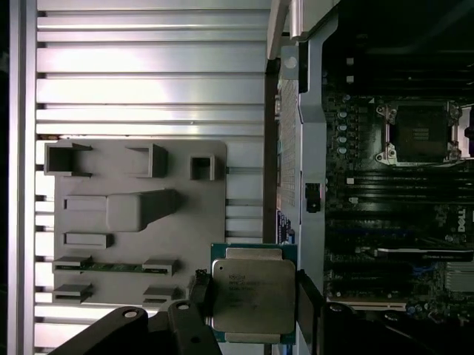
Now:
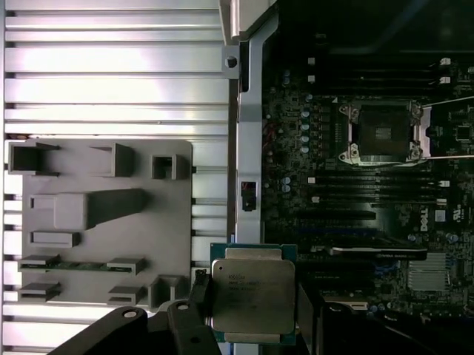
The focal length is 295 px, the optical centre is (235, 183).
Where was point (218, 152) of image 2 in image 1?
[252, 153]
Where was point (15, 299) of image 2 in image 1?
[49, 301]
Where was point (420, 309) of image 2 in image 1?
[457, 310]
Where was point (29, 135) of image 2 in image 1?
[60, 136]
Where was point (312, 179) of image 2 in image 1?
[351, 180]
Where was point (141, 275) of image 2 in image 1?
[176, 277]
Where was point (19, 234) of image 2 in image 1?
[51, 235]
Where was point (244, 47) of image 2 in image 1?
[303, 48]
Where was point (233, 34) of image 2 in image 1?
[293, 34]
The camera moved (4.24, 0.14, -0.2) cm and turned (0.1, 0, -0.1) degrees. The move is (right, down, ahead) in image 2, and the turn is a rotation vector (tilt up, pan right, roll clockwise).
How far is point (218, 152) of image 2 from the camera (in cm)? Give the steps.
In image 1: (252, 153)
Lens distortion: small
Corrected for the turn = (252, 153) rotated by (-0.1, 0, 0.1) degrees = (252, 154)
Shift in x = 252 - 218 = 34 px
Pixels from centre = 252 - 235 = 17 px
Depth = (focal length * move right - pixels from centre * move ahead) / shift = (295 * 4.24 - 17 * (-0.2)) / 34 = (1250.8 - (-3.4)) / 34 = 1254.2 / 34 = 36.9 cm
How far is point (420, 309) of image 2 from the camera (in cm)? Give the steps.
In image 1: (457, 310)
Lens distortion: small
Corrected for the turn = (457, 310) rotated by (-0.1, 0, 0.1) degrees = (457, 311)
Shift in x = 457 - 420 = 37 px
Pixels from centre = 457 - 235 = 222 px
Depth = (focal length * move right - pixels from centre * move ahead) / shift = (295 * 4.24 - 222 * (-0.2)) / 37 = (1250.8 - (-44.4)) / 37 = 1295.2 / 37 = 35.0 cm
